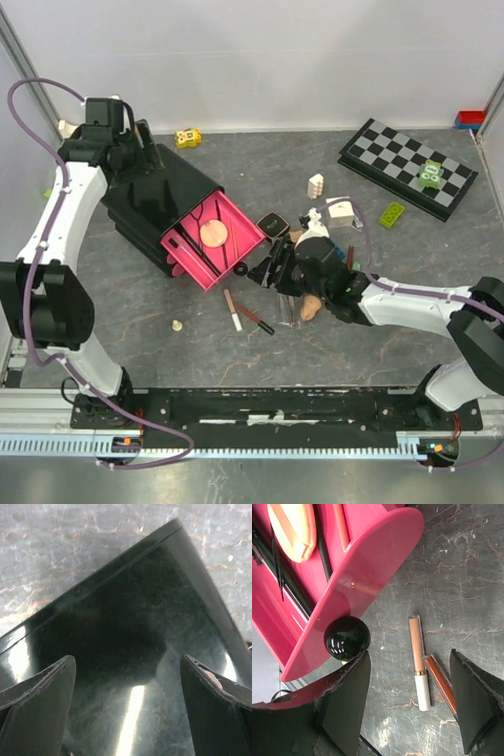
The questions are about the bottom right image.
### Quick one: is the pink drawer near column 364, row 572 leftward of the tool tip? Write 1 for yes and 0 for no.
1

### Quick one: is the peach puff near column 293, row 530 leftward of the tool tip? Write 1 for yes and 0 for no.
1

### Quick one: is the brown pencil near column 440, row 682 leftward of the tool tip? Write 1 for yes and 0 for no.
0

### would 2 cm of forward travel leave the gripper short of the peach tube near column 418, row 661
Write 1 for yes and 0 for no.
1

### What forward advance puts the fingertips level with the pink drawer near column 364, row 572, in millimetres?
about 15 mm

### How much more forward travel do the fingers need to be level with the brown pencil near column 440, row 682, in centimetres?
about 2.3 cm

